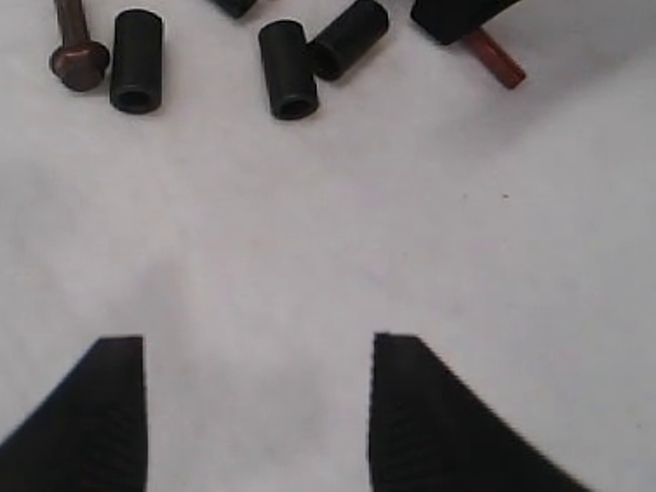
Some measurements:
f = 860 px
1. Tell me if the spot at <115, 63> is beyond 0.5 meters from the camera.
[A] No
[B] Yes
A
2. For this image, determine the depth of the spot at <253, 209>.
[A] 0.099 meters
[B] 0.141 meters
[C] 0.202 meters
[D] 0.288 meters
D
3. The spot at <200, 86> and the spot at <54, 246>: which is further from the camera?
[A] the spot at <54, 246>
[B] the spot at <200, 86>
B
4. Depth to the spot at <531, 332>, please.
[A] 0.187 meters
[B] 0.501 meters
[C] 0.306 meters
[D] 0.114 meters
C
